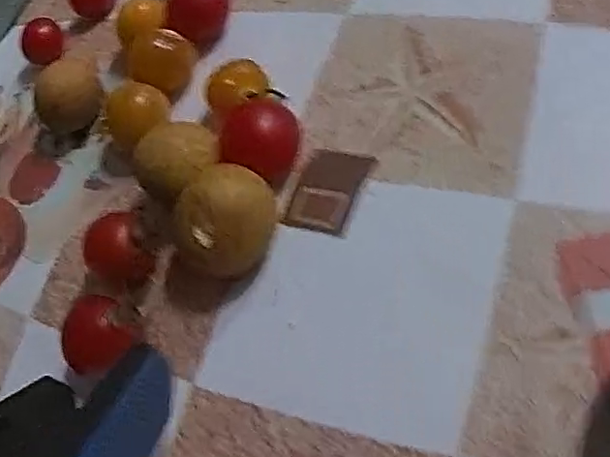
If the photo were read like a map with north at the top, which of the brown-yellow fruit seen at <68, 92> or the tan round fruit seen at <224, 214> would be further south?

the tan round fruit

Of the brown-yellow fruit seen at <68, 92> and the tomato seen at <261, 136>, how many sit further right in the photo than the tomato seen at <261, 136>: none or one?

none

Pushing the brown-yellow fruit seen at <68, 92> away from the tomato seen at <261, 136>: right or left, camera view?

left

